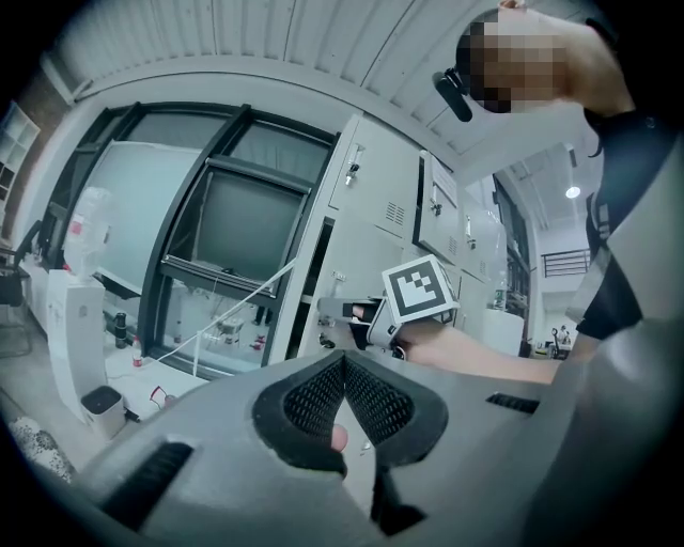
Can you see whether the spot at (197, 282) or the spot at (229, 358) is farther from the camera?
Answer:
The spot at (229, 358).
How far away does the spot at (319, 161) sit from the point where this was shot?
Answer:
129 cm.
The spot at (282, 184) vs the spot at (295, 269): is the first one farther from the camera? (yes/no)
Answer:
Yes.
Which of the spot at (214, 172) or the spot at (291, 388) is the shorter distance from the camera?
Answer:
The spot at (291, 388).
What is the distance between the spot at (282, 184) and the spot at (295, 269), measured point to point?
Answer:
100 cm.
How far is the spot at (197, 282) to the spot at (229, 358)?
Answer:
75 cm.
